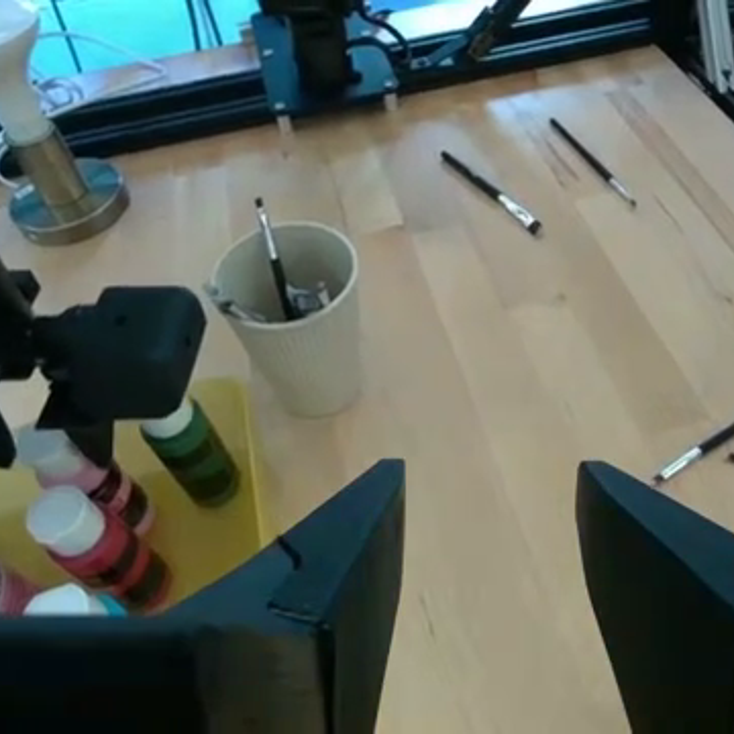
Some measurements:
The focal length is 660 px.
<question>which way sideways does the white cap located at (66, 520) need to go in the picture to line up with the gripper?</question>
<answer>right</answer>
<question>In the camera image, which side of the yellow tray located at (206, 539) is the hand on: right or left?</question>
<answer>right</answer>
